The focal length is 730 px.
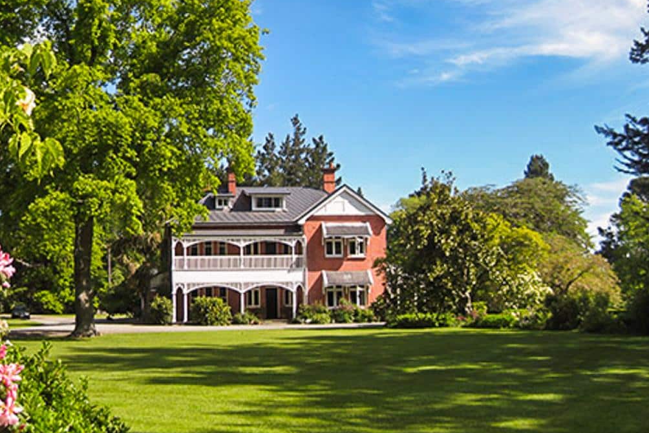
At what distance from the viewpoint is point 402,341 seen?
25646mm

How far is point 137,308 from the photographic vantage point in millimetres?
56911

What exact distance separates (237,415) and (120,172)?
1704cm

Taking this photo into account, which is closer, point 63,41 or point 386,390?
point 386,390

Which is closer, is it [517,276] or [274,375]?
[274,375]

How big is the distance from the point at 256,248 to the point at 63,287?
18543 millimetres

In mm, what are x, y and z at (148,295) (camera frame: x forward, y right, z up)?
(52659, -12682, -5723)

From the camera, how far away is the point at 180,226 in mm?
30387

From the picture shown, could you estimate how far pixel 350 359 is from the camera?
19166 mm

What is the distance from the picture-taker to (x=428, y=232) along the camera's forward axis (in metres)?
36.0

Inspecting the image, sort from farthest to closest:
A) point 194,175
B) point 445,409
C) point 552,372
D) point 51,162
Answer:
point 194,175 > point 552,372 > point 445,409 > point 51,162

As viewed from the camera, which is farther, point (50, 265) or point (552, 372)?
point (50, 265)

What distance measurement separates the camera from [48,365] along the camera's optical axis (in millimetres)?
6398

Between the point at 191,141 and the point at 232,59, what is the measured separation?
154 inches

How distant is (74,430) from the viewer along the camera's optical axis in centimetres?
551

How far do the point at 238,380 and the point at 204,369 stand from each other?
2709mm

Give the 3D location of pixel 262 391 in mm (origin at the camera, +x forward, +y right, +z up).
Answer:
(13040, -1110, -3106)

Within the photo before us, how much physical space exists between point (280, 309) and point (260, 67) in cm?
2503

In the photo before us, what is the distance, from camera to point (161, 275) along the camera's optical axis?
5315 centimetres

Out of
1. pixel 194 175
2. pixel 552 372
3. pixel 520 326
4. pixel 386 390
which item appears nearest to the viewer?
pixel 386 390

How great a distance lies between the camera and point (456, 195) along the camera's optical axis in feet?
123

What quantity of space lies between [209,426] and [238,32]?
21.2m

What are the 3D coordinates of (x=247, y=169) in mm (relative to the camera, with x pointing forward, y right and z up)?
(29278, -3095, 1875)
